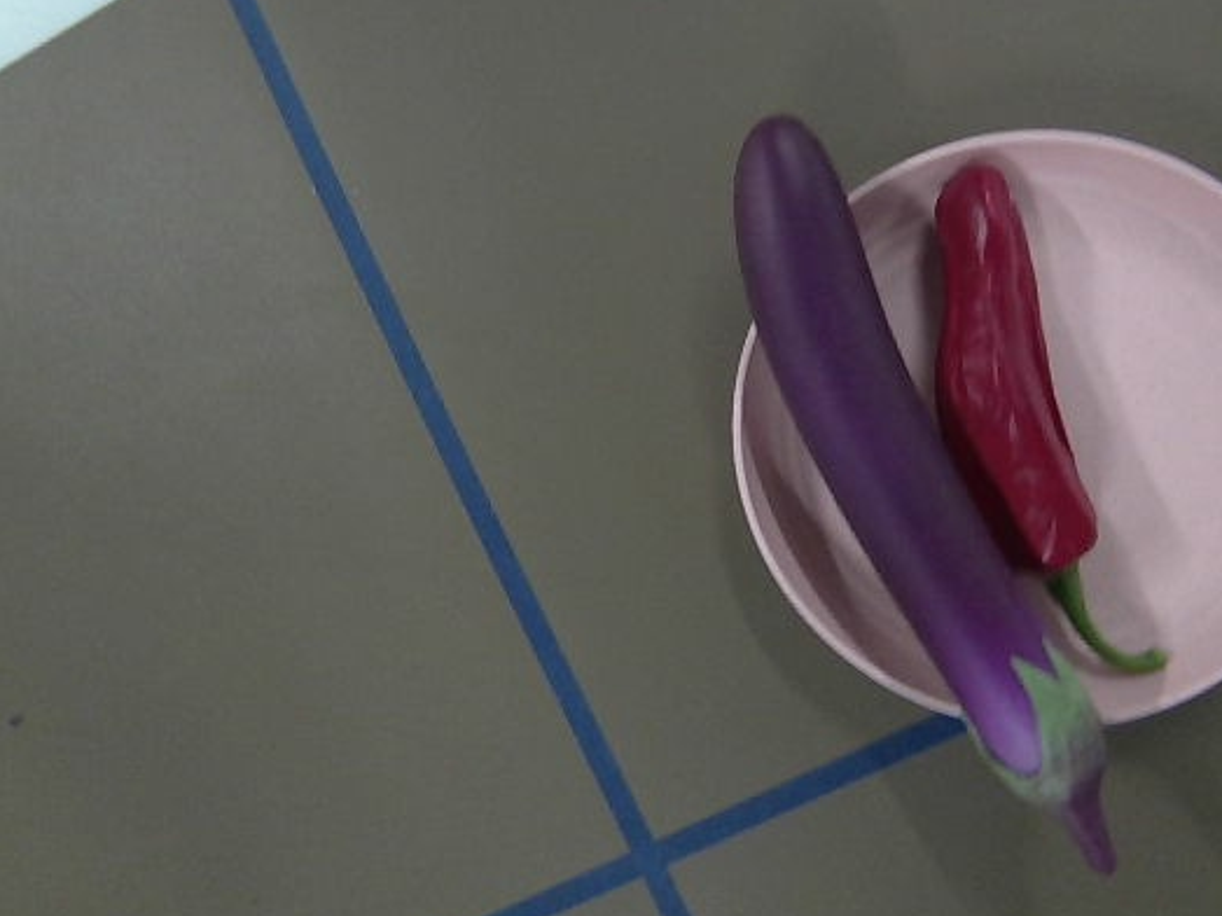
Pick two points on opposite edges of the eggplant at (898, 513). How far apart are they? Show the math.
Real size ≈ 3.9 cm
Edges: (856, 534), (961, 484)
Size in pixels = √((961 - 856)² + (534 - 484)²) = 116 px
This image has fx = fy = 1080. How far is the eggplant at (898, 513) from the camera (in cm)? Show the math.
Depth = focal length · real size / size in pixels = 1080 · 3.9 / 116 = 36.3 cm
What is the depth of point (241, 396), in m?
0.42
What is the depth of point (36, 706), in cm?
42.8
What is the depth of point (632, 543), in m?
0.40
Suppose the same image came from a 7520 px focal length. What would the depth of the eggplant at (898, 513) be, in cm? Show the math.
Depth = focal length · real size / size in pixels = 7520 · 3.9 / 116 = 252.8 cm
